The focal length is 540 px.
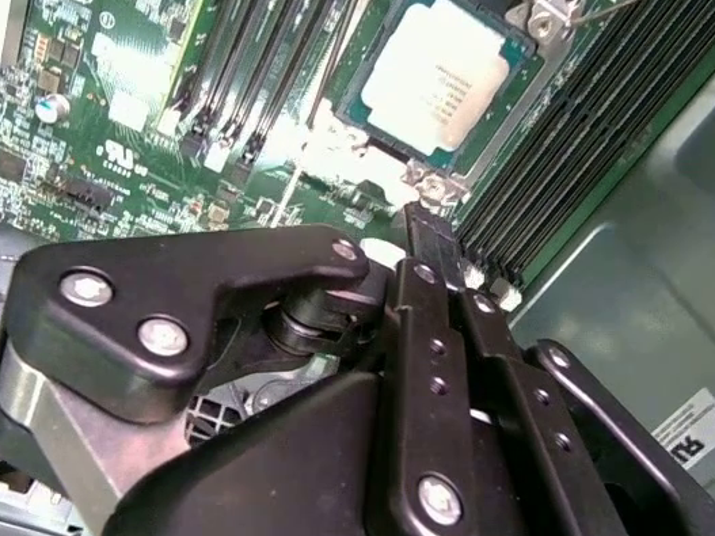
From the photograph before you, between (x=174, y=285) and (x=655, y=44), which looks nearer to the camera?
(x=174, y=285)

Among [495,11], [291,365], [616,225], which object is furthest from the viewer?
[616,225]

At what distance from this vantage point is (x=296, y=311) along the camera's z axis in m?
0.111

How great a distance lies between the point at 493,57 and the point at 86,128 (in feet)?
0.516

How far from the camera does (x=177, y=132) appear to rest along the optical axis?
19.3 centimetres

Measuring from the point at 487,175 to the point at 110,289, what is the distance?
175 mm

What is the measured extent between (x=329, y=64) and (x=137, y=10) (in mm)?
69

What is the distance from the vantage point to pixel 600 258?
0.217m

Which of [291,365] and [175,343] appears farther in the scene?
[291,365]

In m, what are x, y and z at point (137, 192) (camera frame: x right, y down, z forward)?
(-0.092, -0.032, 0.228)

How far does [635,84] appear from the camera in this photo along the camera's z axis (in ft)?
0.656

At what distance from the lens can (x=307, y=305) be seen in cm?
11.0

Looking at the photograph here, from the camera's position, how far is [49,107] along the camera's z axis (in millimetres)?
203

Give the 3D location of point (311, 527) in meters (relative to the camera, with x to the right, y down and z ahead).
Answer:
(-0.005, 0.030, 0.060)

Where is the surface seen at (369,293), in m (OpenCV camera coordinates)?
(0.003, 0.006, 0.118)

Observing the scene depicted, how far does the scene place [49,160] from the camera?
0.725 feet

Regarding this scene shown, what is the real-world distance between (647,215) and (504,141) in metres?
0.062

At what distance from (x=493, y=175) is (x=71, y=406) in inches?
7.34

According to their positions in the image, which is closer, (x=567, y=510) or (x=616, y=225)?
(x=567, y=510)

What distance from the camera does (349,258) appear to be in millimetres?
116

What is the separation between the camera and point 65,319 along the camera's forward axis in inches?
2.66

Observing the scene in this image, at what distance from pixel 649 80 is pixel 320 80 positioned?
0.123 m

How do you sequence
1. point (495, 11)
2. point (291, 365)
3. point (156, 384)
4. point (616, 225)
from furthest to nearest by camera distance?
point (616, 225)
point (495, 11)
point (291, 365)
point (156, 384)
